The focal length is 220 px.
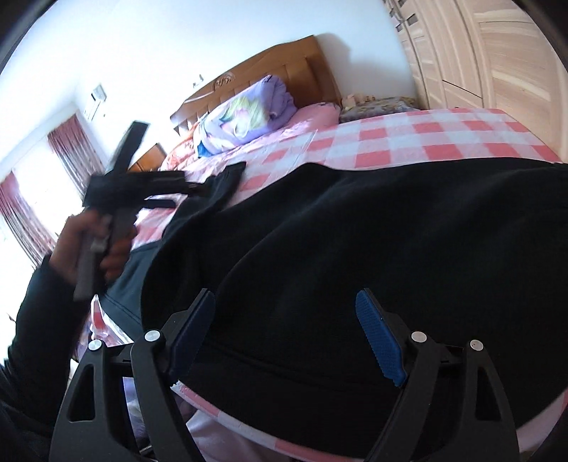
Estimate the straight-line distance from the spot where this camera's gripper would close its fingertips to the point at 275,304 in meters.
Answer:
0.06

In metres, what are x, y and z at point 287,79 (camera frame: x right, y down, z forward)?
(0.014, -1.163, 1.346)

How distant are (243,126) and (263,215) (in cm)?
109.8

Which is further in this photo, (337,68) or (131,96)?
(131,96)

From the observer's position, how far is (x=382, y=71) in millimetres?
1169

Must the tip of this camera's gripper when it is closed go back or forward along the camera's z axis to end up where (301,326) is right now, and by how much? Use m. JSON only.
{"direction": "forward", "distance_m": 0.025}

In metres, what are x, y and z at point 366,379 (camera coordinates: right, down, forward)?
(0.050, 0.087, 0.106)

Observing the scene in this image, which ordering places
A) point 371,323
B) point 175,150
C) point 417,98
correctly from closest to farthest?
point 371,323, point 417,98, point 175,150

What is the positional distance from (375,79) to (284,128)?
0.88 m

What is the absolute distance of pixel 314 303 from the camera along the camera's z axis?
0.16m

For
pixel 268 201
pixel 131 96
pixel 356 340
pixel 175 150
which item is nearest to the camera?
pixel 356 340

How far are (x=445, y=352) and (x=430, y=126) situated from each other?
0.41 meters

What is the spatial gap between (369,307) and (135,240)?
2.176 ft

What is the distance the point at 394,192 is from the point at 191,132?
6.050ft

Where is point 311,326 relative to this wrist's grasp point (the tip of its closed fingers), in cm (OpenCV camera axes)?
(1.8, 3.0, 2.1)

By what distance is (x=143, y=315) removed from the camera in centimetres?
19.2

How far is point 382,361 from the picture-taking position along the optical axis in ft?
0.24

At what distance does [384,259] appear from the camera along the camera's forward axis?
157 millimetres

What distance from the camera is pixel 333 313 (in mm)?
149

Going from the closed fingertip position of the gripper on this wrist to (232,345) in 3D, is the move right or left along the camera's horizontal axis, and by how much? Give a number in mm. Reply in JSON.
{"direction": "left", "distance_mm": 46}

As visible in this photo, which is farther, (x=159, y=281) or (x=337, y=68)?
(x=337, y=68)

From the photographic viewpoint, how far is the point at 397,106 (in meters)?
1.09

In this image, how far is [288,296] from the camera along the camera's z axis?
0.18 metres

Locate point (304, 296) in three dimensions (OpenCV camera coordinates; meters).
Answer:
(0.015, 0.048, 0.171)

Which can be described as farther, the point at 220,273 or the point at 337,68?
the point at 337,68

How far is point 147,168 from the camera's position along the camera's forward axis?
2.83 m
